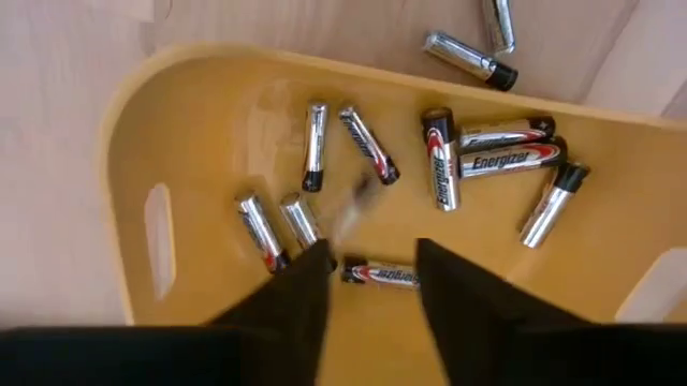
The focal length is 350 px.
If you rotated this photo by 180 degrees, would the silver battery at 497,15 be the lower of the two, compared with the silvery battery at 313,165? yes
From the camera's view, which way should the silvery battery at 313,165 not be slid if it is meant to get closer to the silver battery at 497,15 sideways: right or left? left
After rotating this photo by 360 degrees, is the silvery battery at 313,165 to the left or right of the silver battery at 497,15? left
